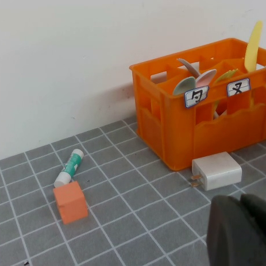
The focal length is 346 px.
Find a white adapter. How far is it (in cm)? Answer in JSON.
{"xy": [217, 170], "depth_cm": 48.7}
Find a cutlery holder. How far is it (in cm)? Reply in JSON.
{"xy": [212, 105], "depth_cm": 51.0}
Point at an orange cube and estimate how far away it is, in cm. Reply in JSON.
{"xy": [70, 202], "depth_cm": 45.9}
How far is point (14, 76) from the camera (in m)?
0.566
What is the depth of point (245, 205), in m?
0.101
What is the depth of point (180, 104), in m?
0.477
